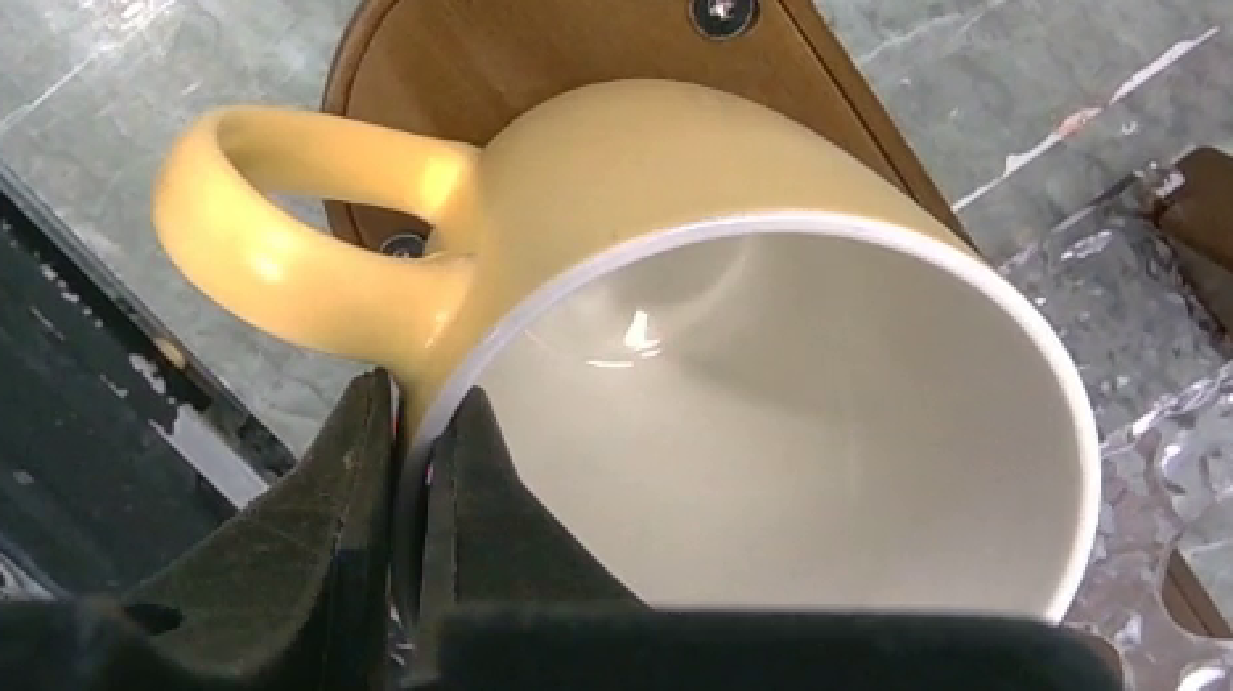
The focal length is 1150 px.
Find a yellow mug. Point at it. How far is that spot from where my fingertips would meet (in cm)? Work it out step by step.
Where the fingertips would meet: pixel (422, 402), depth ≈ 14.9 cm
Yellow mug: pixel (793, 402), depth ≈ 18.1 cm
Ahead = object depth − fingertip depth = 18.1 − 14.9 = 3.2 cm
Right of the fingertips ≈ 5.7 cm
Down from the fingertips ≈ 0.4 cm
Distance = √(ahead² + right² + down²) = √(3.2² + 5.7² + 0.4²) = 6.5 cm
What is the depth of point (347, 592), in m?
0.08
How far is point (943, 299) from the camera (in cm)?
14.4
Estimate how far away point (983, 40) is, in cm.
23.9
